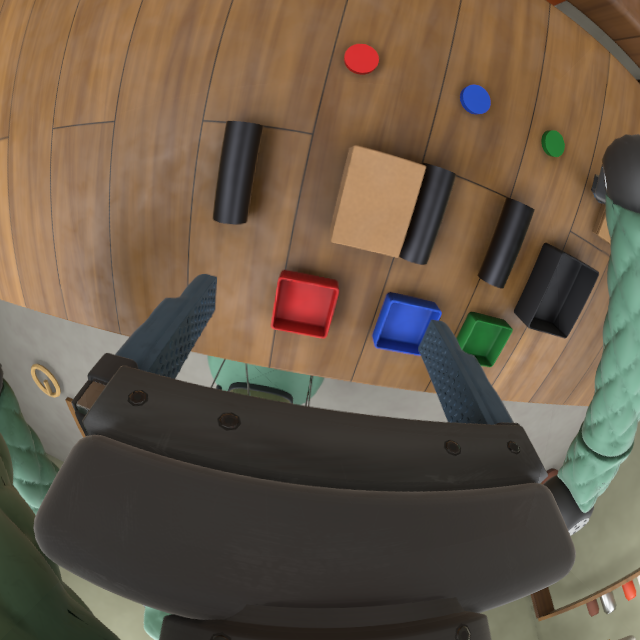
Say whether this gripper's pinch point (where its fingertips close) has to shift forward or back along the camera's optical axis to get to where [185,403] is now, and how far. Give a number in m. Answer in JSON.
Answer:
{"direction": "back", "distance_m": 0.095}

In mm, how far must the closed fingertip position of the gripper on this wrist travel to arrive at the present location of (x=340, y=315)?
290

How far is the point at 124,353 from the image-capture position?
0.08 meters

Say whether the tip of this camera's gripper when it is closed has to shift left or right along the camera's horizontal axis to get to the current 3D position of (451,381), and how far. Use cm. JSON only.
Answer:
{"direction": "right", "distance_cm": 5.4}

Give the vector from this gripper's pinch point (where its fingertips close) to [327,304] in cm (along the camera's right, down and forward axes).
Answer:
(0.8, -1.9, 27.5)

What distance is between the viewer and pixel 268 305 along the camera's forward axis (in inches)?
17.08

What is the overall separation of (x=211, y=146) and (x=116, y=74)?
199mm

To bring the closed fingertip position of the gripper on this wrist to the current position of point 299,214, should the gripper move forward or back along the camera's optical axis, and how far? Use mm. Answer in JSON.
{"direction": "forward", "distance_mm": 215}

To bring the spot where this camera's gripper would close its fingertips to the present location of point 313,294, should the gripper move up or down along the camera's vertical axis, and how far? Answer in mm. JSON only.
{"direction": "up", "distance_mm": 33}

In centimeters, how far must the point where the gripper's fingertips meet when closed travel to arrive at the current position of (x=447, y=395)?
7.1

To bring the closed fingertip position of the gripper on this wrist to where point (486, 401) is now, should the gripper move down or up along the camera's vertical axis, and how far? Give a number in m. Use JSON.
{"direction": "down", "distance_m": 0.033}

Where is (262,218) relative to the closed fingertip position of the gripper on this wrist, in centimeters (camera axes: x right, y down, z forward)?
(-7.6, -12.7, 21.7)

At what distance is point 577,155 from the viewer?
294 millimetres

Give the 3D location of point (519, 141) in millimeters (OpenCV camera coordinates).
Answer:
(271, -243, 300)

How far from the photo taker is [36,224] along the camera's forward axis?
352mm

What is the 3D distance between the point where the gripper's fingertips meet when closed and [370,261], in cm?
26.5

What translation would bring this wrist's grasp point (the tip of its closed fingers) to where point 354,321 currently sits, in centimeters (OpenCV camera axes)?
(4.9, 0.5, 29.3)

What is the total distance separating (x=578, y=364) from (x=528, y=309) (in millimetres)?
294

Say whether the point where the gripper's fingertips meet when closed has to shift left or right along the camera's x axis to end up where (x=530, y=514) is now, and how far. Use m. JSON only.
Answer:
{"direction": "right", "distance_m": 0.044}

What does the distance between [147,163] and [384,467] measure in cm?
43.6
